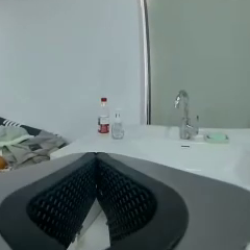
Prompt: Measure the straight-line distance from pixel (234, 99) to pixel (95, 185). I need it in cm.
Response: Approximately 111.7 cm.

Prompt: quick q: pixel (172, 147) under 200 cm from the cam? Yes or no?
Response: Yes.

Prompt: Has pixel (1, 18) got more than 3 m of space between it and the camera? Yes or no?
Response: No.

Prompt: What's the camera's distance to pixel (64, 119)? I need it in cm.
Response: Approximately 118.1 cm.

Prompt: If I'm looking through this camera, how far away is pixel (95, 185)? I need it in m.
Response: Approximately 0.111 m.

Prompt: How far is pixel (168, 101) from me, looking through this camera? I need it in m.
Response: Approximately 1.083 m.

